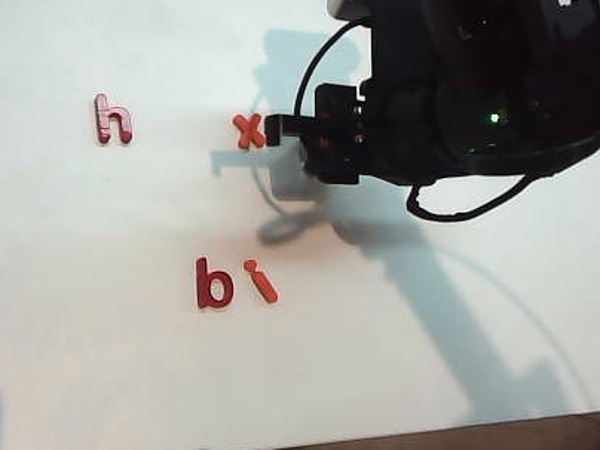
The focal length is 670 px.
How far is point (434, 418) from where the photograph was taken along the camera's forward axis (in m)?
0.473

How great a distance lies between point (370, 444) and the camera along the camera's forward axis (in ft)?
4.122

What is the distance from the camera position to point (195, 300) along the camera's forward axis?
42.3 cm

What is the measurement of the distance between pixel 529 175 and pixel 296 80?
225 millimetres

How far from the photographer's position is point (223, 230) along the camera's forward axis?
1.453 feet

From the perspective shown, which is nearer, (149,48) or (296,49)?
(149,48)

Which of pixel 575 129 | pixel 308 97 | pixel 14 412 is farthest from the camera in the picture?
pixel 308 97

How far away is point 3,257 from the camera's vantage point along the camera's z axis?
382 mm

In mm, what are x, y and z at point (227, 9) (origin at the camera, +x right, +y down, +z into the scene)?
(-53, -158, 490)

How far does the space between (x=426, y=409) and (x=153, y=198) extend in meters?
0.236

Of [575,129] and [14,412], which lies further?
[14,412]

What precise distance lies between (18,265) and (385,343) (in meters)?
0.245

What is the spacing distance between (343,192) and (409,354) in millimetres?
124

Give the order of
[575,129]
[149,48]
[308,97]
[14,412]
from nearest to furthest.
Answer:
[575,129]
[14,412]
[149,48]
[308,97]

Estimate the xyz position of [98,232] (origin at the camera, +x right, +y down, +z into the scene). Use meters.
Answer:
(-0.123, 0.004, 0.408)

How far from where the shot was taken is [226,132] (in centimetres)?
46.3

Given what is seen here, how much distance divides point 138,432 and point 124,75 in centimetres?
22.6

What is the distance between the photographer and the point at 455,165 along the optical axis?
34.3 cm

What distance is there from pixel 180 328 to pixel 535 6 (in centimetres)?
26.7

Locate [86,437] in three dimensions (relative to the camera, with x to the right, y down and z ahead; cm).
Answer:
(-11.9, 11.8, 37.7)

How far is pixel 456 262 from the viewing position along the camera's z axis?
0.518 metres

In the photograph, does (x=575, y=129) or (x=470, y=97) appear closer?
(x=575, y=129)

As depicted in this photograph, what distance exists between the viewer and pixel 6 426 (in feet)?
1.187
